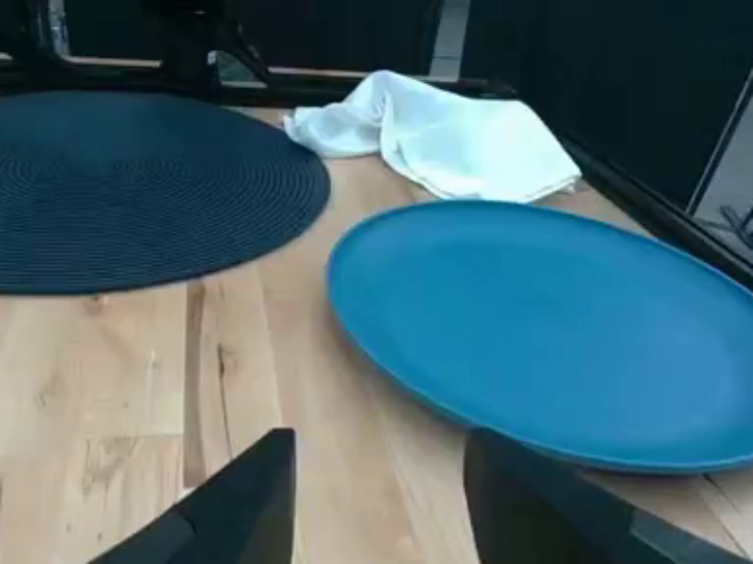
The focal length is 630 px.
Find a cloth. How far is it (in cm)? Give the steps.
Location: (473, 146)
Opposite edges: (299, 107), (578, 172)
Apparent size = sqrt((578 - 299)**2 + (172 - 107)**2) = 286 px
Actual size ~ 27.5 cm
Depth = focal length * actual size / apparent size = 630 * 27.5 / 286 = 60.6 cm
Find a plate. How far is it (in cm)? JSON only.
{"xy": [555, 327], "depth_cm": 36.8}
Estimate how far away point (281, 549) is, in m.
0.09
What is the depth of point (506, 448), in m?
0.10
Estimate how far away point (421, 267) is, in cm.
40.9
